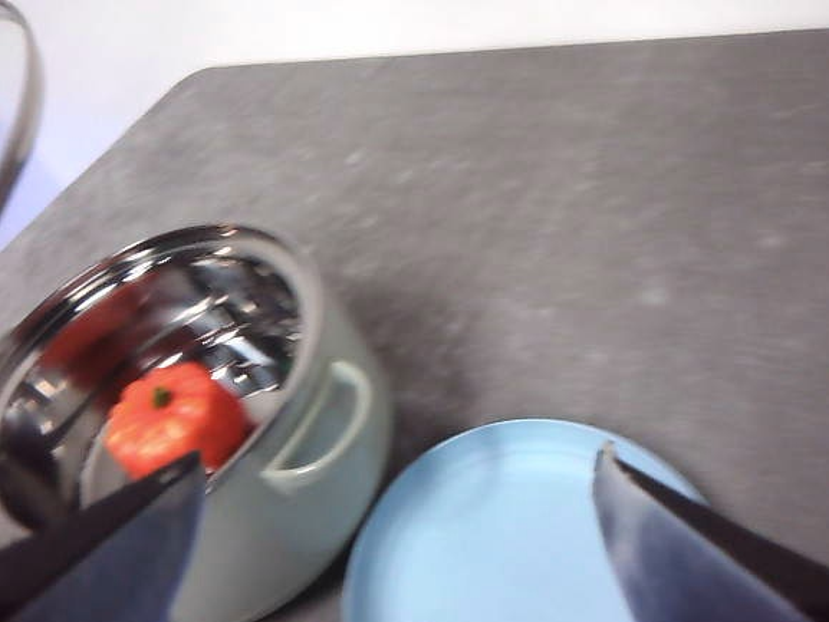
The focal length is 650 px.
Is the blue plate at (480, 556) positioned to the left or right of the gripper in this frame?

right

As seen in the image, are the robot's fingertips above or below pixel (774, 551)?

Above

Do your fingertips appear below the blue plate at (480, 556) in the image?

No

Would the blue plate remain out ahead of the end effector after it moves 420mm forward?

No

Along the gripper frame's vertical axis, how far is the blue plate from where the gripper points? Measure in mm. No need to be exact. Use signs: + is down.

+177

